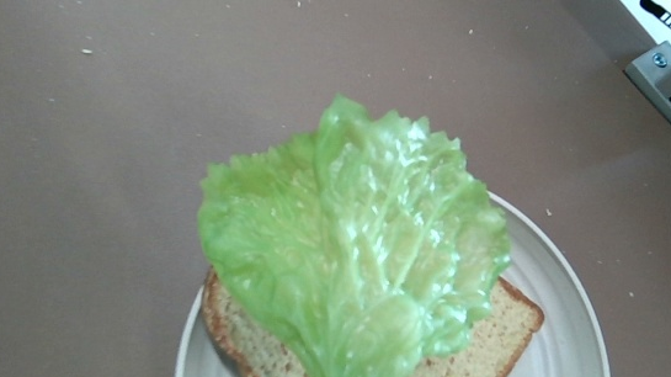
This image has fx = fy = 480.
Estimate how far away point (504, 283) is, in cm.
23.9
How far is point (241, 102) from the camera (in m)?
0.266
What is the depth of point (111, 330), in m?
0.217
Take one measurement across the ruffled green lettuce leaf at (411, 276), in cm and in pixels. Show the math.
Real span ≈ 7.8 cm
Opposite edges: (272, 334), (508, 236)
Span in the image = √((508 − 272)² + (334 − 236)²) = 256 px
